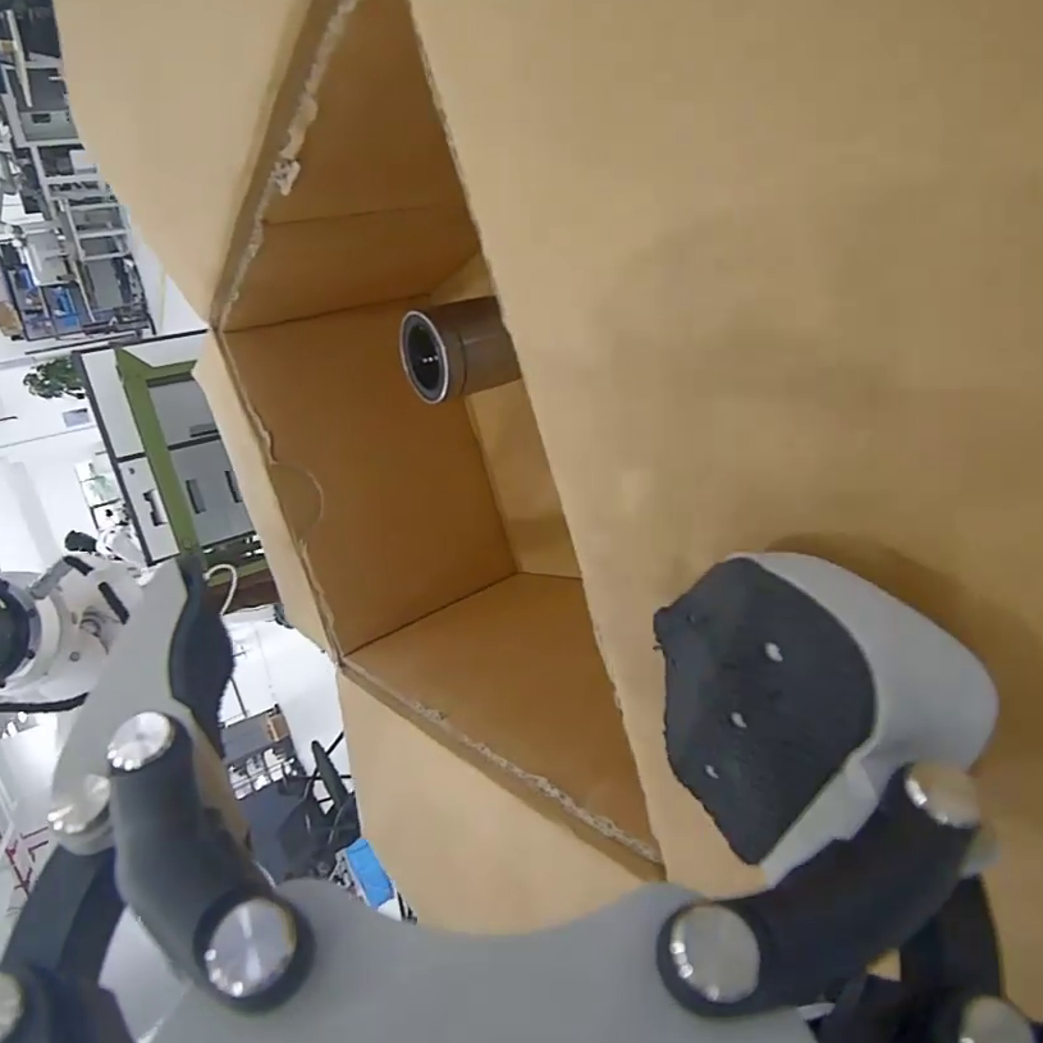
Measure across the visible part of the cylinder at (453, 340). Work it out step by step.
Physical size ≈ 4.8 cm
Opposite edges: (443, 305), (469, 394)
Size in pixels = √((469 − 443)² + (394 − 305)²) = 93 px
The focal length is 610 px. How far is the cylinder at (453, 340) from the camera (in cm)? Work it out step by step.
Depth = focal length × physical size / size in pixels = 610 × 4.8 / 93 = 31.5 cm
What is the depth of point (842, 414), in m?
0.088
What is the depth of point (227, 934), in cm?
5.4
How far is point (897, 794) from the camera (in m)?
0.067
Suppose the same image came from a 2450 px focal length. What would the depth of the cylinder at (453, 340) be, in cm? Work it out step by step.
Depth = focal length × physical size / size in pixels = 2450 × 4.8 / 93 = 126.5 cm
